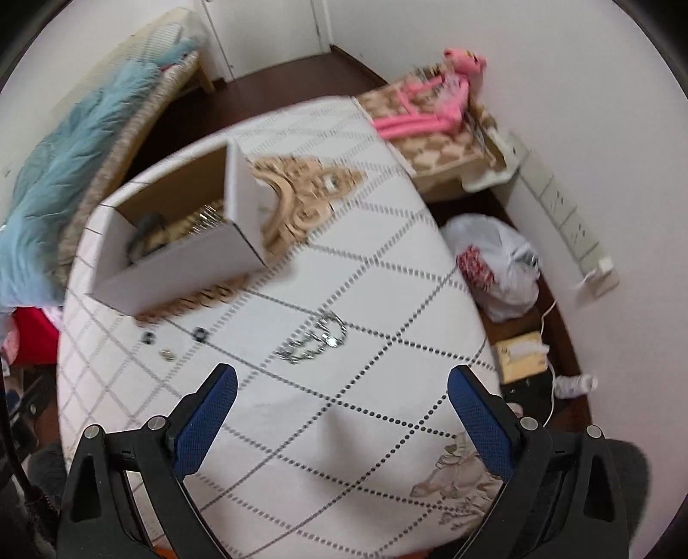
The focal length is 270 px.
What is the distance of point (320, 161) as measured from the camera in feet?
0.932

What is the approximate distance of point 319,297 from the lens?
8.54 inches

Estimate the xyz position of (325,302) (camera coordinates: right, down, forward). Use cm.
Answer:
(-1.3, 0.8, 21.4)

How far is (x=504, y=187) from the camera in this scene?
61.4 cm

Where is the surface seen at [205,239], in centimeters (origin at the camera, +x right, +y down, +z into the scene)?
(-10.0, -3.9, 17.4)

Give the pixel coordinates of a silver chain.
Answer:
[316, 340]

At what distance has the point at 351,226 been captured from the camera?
24.1 cm

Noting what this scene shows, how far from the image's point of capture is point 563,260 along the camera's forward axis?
1.535 ft

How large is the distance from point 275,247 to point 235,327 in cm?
8.2

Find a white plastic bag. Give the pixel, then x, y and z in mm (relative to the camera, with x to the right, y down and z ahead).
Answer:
(499, 262), at (334, -62, 491)

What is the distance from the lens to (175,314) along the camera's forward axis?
0.229m

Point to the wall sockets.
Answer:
[572,224]

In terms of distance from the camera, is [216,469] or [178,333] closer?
[216,469]

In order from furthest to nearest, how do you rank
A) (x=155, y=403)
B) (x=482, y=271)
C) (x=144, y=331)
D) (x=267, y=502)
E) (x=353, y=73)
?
(x=353, y=73) → (x=482, y=271) → (x=144, y=331) → (x=155, y=403) → (x=267, y=502)

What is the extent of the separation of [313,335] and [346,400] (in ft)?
0.186

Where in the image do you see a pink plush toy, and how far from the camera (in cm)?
(456, 115), 48.5 cm

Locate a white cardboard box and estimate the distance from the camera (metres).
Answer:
(181, 267), 0.192 metres

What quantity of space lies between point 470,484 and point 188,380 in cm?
25.0

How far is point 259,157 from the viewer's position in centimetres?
30.6

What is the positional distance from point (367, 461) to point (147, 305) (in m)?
0.255

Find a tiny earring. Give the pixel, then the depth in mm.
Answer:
(167,354), 213 mm

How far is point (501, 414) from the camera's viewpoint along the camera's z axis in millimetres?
70

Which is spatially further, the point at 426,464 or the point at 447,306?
the point at 447,306
